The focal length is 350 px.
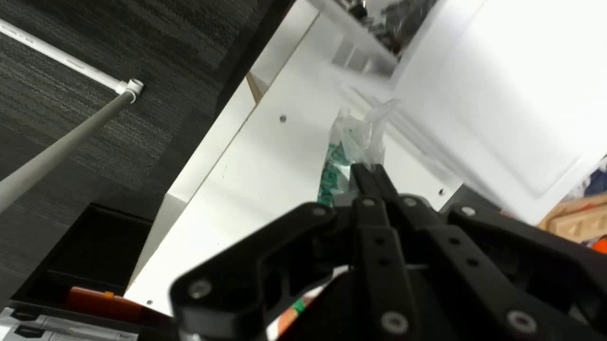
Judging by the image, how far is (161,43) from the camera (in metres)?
1.049

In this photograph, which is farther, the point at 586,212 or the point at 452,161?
the point at 586,212

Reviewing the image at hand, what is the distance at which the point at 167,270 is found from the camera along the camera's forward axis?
1.456ft

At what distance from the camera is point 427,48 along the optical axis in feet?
0.736

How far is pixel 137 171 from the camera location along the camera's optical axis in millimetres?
1179

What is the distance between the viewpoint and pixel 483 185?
295 mm

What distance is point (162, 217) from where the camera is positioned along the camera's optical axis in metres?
0.630

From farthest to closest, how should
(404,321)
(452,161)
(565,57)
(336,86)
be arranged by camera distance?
1. (336,86)
2. (452,161)
3. (565,57)
4. (404,321)

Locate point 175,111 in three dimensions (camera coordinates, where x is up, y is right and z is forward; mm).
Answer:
(199, -420, 1128)

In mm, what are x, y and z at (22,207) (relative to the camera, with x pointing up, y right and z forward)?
(-116, -933, 1153)

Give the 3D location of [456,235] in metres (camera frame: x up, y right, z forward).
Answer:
(-0.018, 0.043, 0.099)

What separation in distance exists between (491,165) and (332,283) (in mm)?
232

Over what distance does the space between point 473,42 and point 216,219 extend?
1.090 ft

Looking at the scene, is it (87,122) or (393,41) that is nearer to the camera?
(393,41)

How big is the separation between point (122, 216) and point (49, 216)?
0.236 m

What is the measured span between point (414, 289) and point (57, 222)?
4.656ft

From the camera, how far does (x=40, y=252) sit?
1222mm

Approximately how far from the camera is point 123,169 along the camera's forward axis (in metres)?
1.168

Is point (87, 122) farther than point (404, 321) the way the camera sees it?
Yes

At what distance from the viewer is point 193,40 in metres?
1.062

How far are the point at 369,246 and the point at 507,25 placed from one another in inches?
8.40

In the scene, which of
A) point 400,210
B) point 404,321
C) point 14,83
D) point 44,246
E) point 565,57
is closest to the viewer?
point 404,321

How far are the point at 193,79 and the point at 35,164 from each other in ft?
1.954
